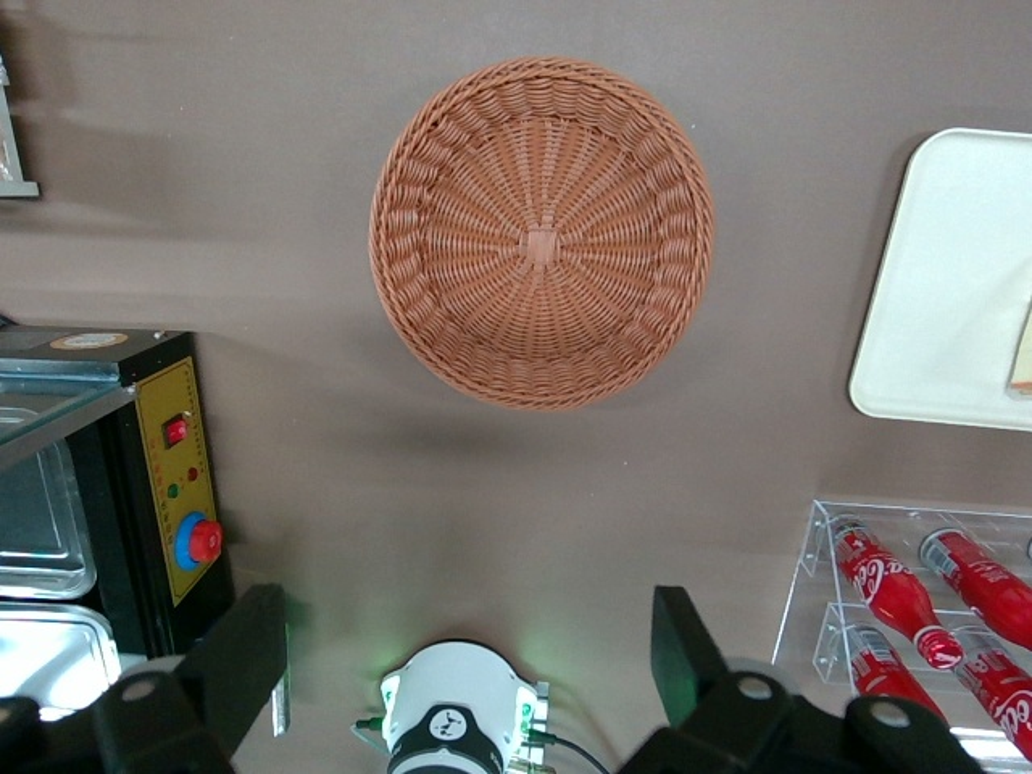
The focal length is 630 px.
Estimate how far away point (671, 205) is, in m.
0.542
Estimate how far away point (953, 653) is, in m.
0.519
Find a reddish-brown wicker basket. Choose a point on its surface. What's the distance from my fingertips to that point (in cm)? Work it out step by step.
Where the fingertips would meet: at (473, 595), depth ~ 16.3 cm
Reddish-brown wicker basket: at (542, 218), depth ~ 56.9 cm
Ahead = object depth - fingertip depth = 56.9 - 16.3 = 40.6 cm
Right of the fingertips ~ 3.2 cm
Down from the fingertips ~ -21.3 cm
Total distance = sqrt(ahead**2 + right**2 + down**2) = sqrt(40.6**2 + 3.2**2 + (-21.3)**2) = 46.0 cm
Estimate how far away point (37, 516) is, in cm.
57.7
